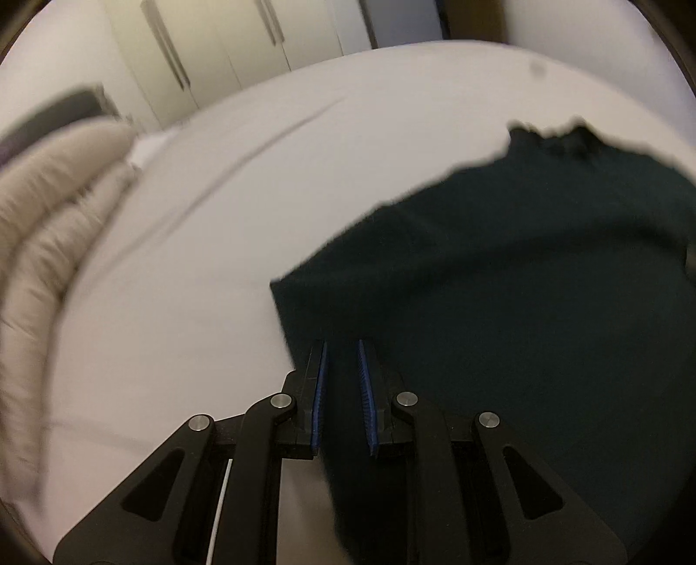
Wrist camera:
The distance from the camera to the surface at (287,301) comes out to 6 inches.
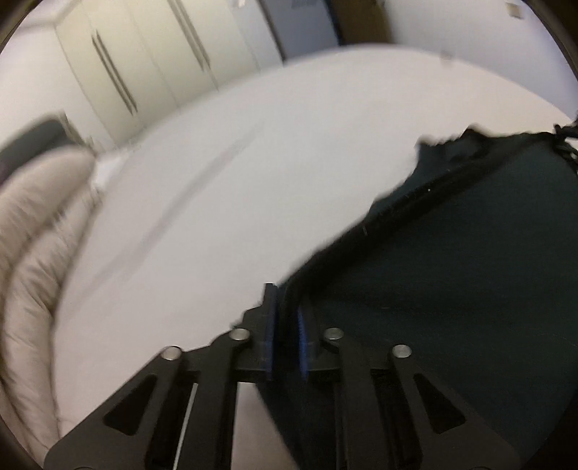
The distance from the camera to the surface at (254,148) comes out to 15 inches.
